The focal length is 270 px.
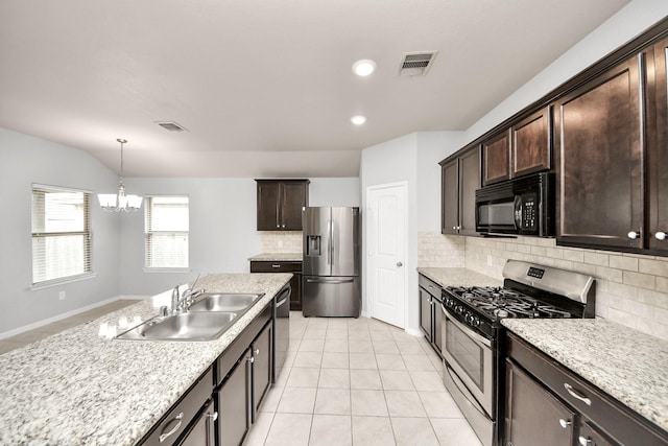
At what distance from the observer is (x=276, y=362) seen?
2375 millimetres

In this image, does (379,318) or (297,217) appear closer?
(379,318)

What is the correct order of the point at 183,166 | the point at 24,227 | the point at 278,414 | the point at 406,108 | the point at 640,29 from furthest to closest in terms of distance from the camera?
1. the point at 183,166
2. the point at 24,227
3. the point at 406,108
4. the point at 278,414
5. the point at 640,29

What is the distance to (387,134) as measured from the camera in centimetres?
367

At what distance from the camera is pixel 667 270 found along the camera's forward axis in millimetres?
1343

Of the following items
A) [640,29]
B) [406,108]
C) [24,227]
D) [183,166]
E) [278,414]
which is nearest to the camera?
[640,29]

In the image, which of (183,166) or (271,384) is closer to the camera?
(271,384)

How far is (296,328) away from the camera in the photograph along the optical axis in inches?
153

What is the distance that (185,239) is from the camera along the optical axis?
5.48 meters

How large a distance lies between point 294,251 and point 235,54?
3.90m

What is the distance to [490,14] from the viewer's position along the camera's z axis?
1.55 m

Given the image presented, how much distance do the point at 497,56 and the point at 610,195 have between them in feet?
4.23

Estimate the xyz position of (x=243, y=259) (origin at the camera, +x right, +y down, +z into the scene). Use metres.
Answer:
(-1.81, 0.73, 5.43)

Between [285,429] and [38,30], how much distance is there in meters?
3.07

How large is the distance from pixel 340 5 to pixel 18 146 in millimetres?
4832

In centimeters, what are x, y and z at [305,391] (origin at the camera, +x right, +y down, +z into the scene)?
(-25, 148, 239)

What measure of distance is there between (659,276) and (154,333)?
9.05 ft

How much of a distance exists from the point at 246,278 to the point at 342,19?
2.39 m

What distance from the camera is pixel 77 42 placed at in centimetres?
179

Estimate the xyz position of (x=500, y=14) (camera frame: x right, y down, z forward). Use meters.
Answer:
(0.95, -1.19, 1.55)

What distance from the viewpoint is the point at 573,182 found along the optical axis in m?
1.47

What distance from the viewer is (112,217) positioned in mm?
5207

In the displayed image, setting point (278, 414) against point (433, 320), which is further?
point (433, 320)
